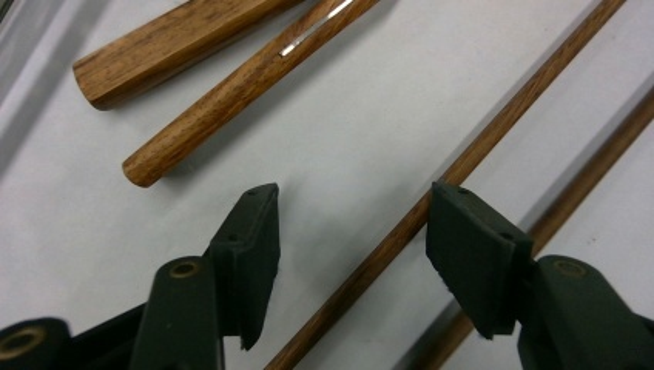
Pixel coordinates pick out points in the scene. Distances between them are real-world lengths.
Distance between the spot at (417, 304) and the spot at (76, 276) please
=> Just about 12cm.
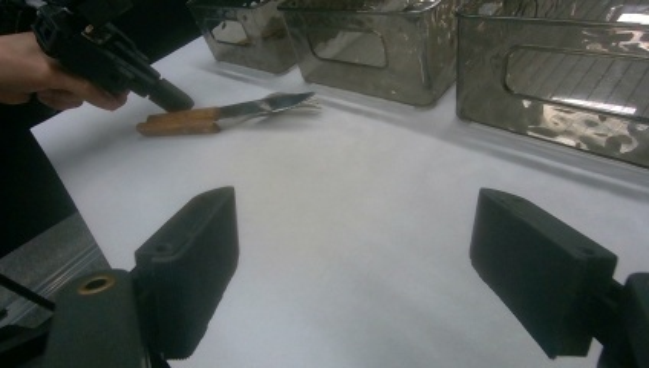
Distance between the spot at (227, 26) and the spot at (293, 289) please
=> Just about 32cm.
